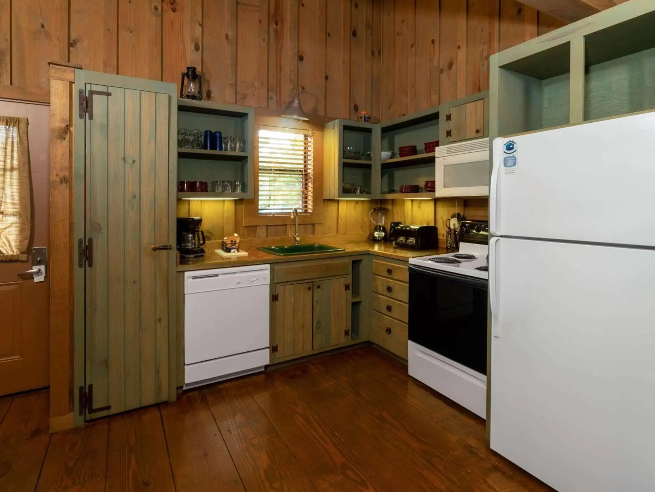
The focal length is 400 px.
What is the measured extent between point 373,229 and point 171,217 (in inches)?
93.1

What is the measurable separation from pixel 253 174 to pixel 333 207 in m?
1.04

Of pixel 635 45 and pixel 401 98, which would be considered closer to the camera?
pixel 635 45

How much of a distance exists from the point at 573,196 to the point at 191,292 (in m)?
2.35

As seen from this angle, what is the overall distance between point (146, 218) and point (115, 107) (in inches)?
27.1

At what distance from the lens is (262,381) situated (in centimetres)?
307

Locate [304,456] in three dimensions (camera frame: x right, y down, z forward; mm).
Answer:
(-126, 1131, 2168)

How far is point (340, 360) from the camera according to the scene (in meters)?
3.48

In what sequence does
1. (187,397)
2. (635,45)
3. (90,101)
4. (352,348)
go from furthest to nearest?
(352,348), (187,397), (90,101), (635,45)

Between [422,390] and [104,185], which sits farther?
[422,390]

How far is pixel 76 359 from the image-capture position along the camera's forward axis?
2.42 meters

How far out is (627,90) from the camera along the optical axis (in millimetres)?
2074

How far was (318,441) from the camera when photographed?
2295 mm

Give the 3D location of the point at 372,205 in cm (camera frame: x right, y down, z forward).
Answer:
(50, -45, 446)

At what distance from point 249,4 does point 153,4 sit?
848 mm

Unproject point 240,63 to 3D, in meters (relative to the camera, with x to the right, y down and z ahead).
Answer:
(-0.79, -1.67, 3.67)

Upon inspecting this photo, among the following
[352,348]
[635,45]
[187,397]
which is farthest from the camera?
[352,348]

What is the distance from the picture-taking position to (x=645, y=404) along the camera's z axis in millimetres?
1550

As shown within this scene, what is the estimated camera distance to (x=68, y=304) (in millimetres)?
2401

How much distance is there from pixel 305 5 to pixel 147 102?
2259 millimetres

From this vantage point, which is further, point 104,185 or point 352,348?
point 352,348

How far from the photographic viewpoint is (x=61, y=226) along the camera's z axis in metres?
2.35

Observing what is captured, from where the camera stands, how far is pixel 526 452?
2007mm
